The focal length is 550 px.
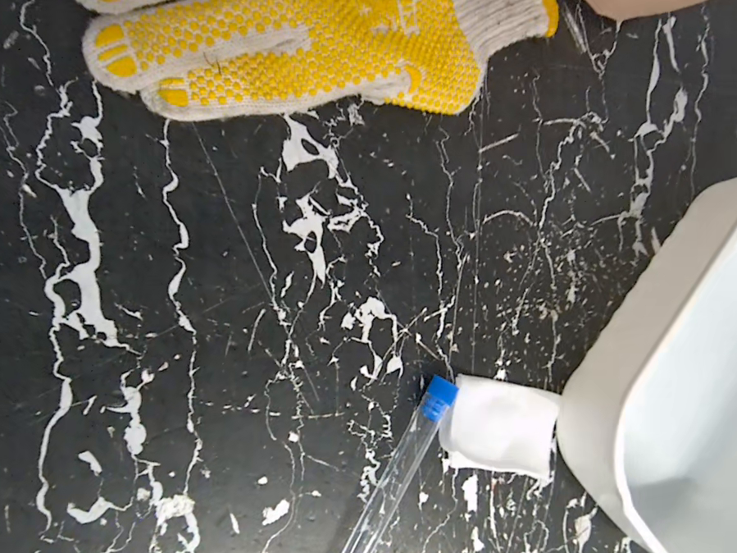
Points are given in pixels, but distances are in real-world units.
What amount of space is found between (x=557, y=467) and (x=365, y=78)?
0.239 meters

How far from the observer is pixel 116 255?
249 millimetres

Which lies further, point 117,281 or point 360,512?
point 360,512

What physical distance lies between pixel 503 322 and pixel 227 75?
0.185 meters

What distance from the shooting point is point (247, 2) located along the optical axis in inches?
9.87

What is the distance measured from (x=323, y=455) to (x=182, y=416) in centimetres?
7.0

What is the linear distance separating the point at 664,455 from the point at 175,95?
356 mm

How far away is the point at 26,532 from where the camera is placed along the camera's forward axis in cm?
23.5

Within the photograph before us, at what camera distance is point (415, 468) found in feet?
0.928

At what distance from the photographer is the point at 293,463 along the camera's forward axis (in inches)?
10.74

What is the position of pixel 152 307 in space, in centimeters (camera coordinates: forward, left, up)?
(25.4, 9.4, -1.4)

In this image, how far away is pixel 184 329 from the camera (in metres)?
0.258

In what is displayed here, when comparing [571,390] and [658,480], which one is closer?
[571,390]

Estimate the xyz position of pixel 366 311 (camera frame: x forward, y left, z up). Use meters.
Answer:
(0.287, 0.001, -0.018)

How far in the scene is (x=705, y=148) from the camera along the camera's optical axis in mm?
374

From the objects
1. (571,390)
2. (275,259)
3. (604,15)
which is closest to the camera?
(275,259)

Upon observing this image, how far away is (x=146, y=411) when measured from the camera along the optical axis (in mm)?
252

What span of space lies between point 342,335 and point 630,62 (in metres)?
0.247

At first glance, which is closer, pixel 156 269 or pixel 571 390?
pixel 156 269

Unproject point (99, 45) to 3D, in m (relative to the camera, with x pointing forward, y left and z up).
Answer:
(0.243, 0.107, 0.085)

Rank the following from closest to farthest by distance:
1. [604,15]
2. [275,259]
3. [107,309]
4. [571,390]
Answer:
[107,309]
[275,259]
[571,390]
[604,15]

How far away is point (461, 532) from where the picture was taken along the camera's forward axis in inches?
12.00

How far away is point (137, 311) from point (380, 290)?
11.4 cm
